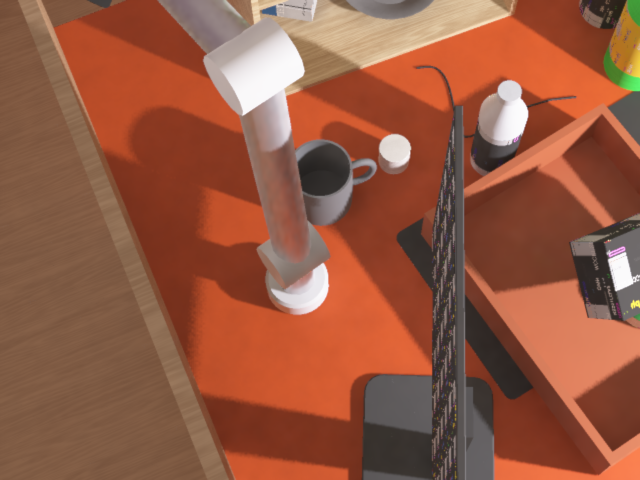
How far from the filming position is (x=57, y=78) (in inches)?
53.14

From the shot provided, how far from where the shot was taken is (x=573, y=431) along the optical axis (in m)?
1.481

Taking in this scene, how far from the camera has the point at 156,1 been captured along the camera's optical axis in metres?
1.764

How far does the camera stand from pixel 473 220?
1617 millimetres

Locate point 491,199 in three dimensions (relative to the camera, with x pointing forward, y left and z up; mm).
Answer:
(1628, -241, 57)

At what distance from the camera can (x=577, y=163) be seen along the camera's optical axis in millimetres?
1645

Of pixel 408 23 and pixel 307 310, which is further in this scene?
pixel 408 23

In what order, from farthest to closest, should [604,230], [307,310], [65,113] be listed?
[307,310], [604,230], [65,113]

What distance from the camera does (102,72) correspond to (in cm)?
172.1

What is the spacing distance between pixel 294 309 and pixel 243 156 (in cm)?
25.3

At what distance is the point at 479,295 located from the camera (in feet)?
5.001

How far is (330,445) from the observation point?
1512mm

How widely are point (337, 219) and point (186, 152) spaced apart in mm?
243

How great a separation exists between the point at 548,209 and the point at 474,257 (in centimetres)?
12.8

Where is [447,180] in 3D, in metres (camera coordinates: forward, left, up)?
(1.230, -0.135, 0.063)

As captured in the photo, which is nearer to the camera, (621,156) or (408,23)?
(621,156)

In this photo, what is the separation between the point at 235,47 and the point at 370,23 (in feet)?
2.322
